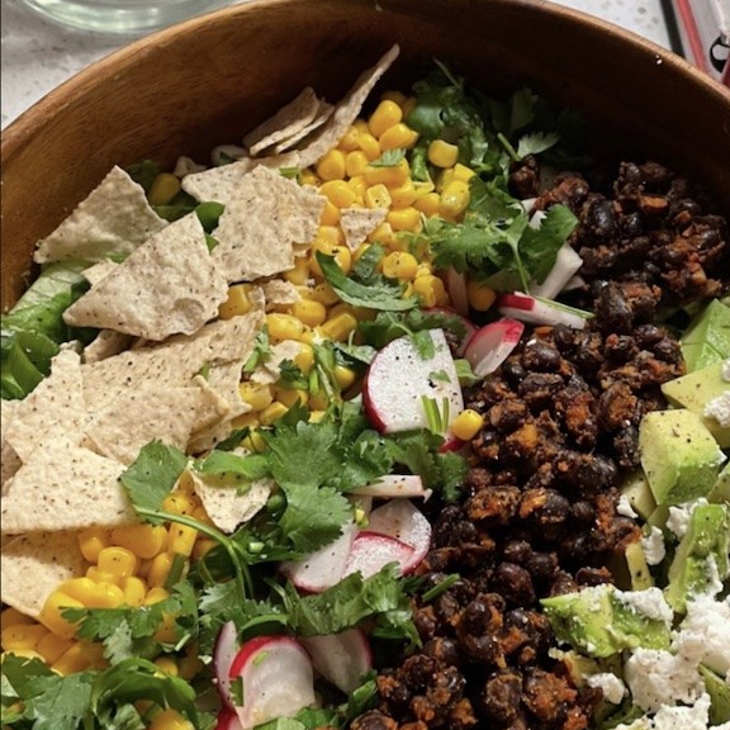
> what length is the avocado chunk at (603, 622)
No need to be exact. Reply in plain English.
36 mm end to end.
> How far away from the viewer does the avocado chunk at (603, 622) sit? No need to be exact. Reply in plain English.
I'd estimate 551 mm.
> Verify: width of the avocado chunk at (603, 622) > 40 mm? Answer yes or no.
No.
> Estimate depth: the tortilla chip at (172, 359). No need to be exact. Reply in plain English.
It's roughly 592 mm from the lens.
